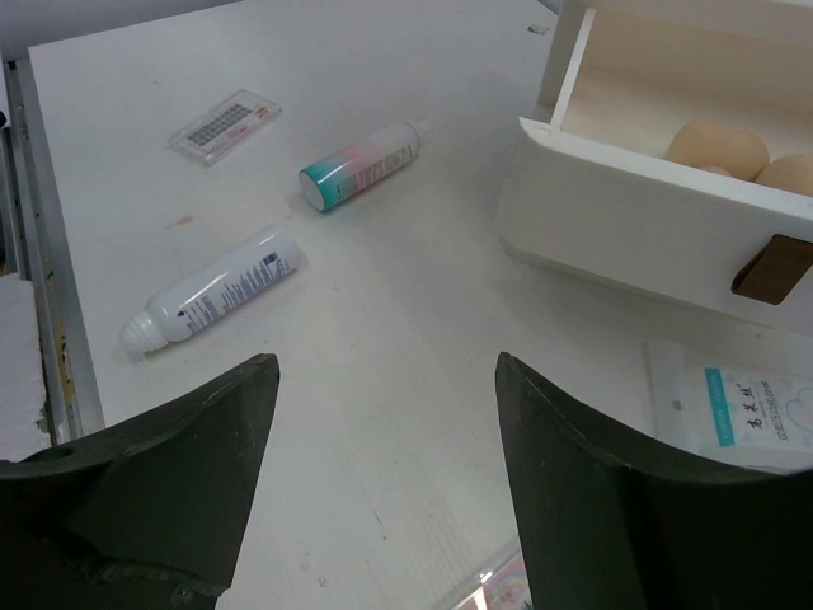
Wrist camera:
<question>With columns numbered from the left edge, is the column shift that would bring the tan egg-shaped sponge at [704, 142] to the centre negative or positive?</question>
<answer>negative</answer>
<question>Which vertical edge of the frame is the closest one to the tan egg-shaped sponge, left or right?</question>
<answer>right</answer>
